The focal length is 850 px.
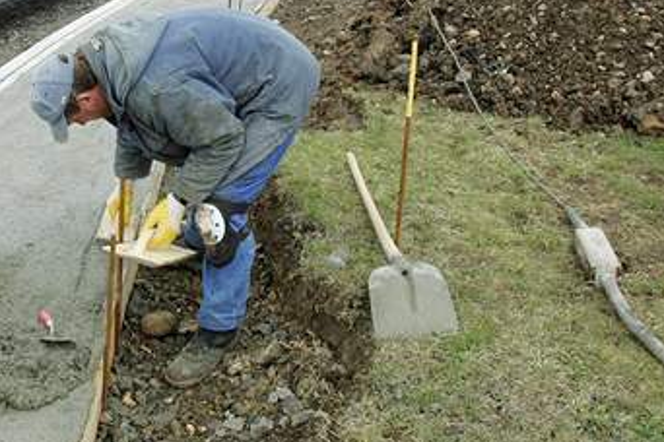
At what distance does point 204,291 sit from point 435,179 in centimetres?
215

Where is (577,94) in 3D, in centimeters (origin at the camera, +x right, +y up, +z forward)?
(192, 103, 698)

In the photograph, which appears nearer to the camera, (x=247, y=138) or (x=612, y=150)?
(x=247, y=138)

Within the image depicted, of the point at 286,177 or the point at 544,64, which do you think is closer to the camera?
the point at 286,177

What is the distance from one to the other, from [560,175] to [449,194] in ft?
3.05

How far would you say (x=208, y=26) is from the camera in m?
3.59

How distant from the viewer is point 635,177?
6082mm

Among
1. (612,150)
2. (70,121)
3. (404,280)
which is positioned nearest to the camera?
(70,121)

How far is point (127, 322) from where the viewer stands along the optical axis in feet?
14.1

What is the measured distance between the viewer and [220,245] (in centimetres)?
385

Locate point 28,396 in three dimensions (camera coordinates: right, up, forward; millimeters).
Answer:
(-1222, -704, 3403)

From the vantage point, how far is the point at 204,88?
3478 millimetres

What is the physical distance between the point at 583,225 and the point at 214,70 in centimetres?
247

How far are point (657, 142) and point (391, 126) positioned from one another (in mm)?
1928

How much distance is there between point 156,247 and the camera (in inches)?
164

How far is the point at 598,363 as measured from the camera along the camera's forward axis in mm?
4113

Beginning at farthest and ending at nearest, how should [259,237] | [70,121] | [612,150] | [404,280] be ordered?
[612,150] > [259,237] > [404,280] > [70,121]

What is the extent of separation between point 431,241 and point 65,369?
7.31 ft

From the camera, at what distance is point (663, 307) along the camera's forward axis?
4607 millimetres

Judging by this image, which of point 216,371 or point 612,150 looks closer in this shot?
point 216,371

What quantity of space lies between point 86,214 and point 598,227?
2984 millimetres

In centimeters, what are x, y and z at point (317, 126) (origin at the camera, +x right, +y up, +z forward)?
(-12, 72, 644)

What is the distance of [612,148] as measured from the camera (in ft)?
21.3
